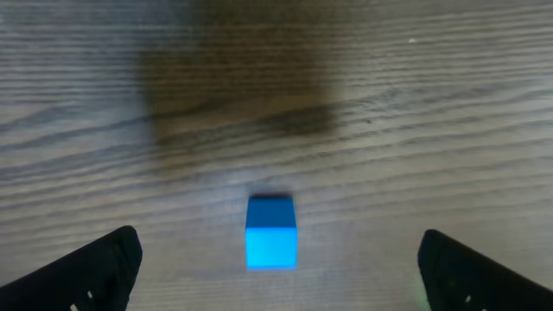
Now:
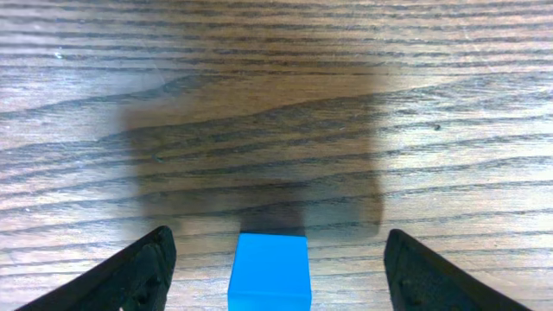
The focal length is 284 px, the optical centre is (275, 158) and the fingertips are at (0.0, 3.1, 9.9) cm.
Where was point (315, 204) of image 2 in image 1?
[297, 175]
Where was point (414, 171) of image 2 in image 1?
[358, 150]
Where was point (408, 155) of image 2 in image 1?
[352, 139]
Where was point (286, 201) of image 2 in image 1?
[278, 174]
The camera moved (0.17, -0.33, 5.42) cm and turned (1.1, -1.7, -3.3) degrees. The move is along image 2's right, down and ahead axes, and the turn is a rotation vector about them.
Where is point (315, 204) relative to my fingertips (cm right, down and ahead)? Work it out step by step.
Match in image 1: (297, 175)
Lens distortion: small
With the camera's turn undone = (297, 175) rotated by (-1.1, 1.7, 3.3) degrees = (304, 182)
Parallax in y = 182 - 204 = -22 px
Pixels from centre = 182 - 158 = 24 px
Depth = (focal length * move down - pixels from centre * move ahead) / parallax = (284 * (-0.33) - 24 * 5.42) / (-22) = (-93.72 - 130.08) / (-22) = -223.8 / (-22) = 10.2 cm
Right of the camera = (x - centre x) * depth / focal length = (315 - 275) * 10.2 / 284 = 1.4 cm
Down from the camera = (y - centre y) * depth / focal length = (204 - 158) * 10.2 / 284 = 1.7 cm
From the fingertips = (right, down, depth) - fingertips = (1.4, 1.7, 10.2) - (0.0, 3.1, 9.9) = (1.4, -1.4, 0.3) cm
Between the fingers? maybe
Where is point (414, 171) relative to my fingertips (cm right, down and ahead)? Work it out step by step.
Match in image 1: (358, 150)
Lens distortion: small
With the camera's turn undone = (358, 150) rotated by (-1.1, 1.7, 3.3) degrees = (367, 160)
Parallax in x = 367 - 414 = -47 px
Pixels from centre = 367 - 275 = 92 px
Depth = (focal length * move right - pixels from centre * move ahead) / parallax = (284 * 0.17 - 92 * 5.42) / (-47) = (48.28 - 498.64) / (-47) = -450.36 / (-47) = 9.6 cm
Right of the camera = (x - centre x) * depth / focal length = (414 - 275) * 9.6 / 284 = 4.7 cm
Down from the camera = (y - centre y) * depth / focal length = (171 - 158) * 9.6 / 284 = 0.4 cm
From the fingertips = (right, down, depth) - fingertips = (4.7, 0.4, 9.6) - (0.0, 3.1, 9.9) = (4.7, -2.7, -0.3) cm
Between the fingers? no
